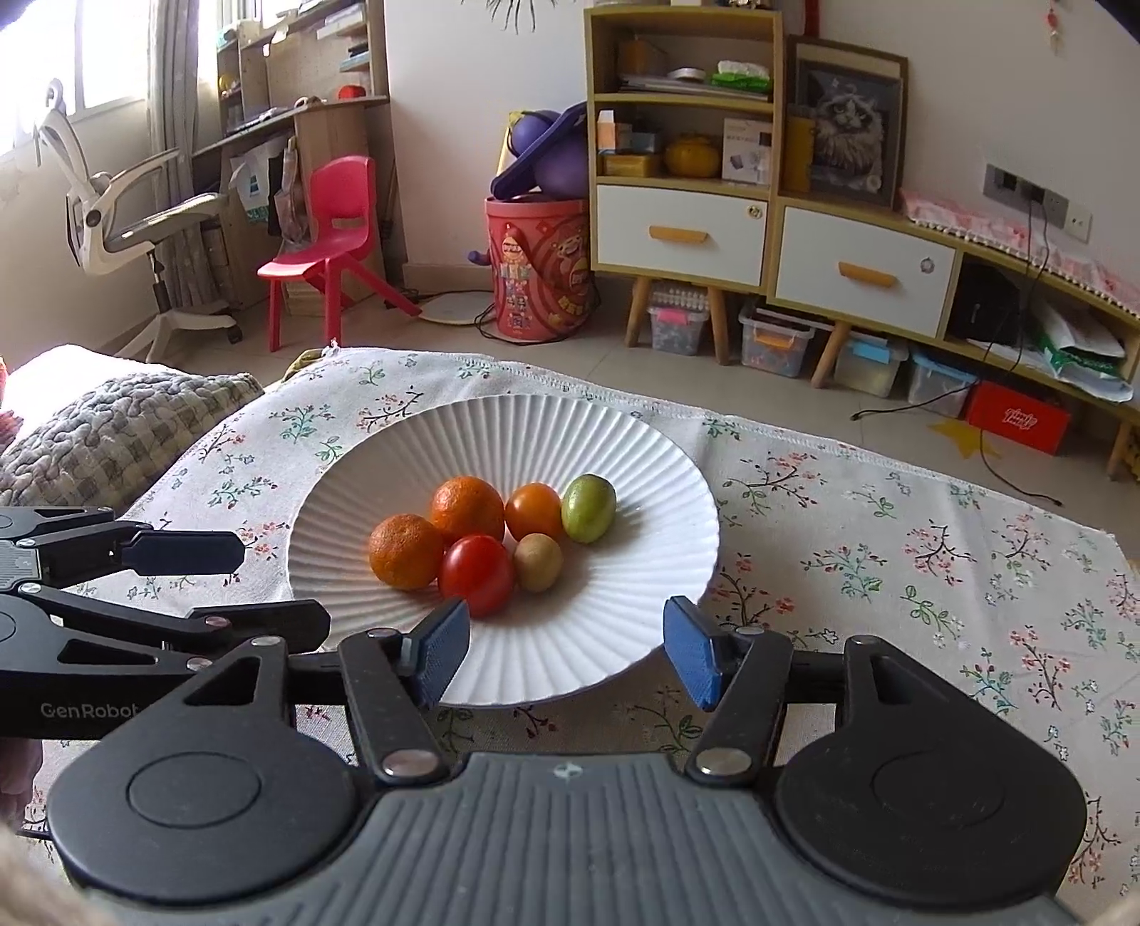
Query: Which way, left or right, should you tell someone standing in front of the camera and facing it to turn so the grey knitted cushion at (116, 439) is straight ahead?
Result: Right.
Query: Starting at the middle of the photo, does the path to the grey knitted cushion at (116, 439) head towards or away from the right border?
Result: Away from.
